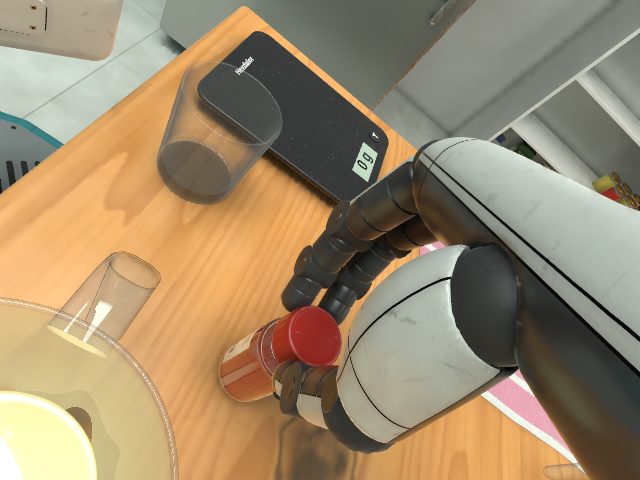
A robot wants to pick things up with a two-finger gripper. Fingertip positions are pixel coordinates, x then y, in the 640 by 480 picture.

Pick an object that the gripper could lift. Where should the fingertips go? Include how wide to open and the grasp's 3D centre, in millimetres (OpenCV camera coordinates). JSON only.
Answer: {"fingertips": [[167, 95], [269, 157]], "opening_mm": 90, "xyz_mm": [-80, -90, 319]}

